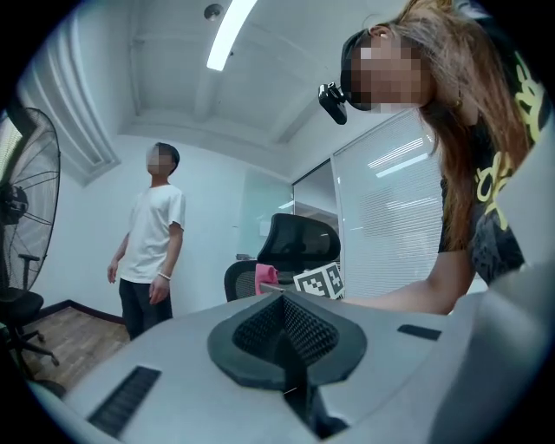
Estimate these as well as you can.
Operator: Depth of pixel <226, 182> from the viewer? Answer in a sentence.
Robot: Pixel <226, 182> lies at roughly 1743 mm from the camera.
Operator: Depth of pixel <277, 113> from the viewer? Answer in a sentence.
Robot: Pixel <277, 113> lies at roughly 2036 mm from the camera.
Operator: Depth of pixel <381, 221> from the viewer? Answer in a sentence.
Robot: Pixel <381, 221> lies at roughly 988 mm from the camera.
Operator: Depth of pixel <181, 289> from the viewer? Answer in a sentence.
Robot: Pixel <181, 289> lies at roughly 1212 mm from the camera.
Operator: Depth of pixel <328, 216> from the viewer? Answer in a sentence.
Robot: Pixel <328, 216> lies at roughly 1578 mm from the camera.
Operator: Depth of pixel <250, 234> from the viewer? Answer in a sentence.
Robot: Pixel <250, 234> lies at roughly 1751 mm from the camera.
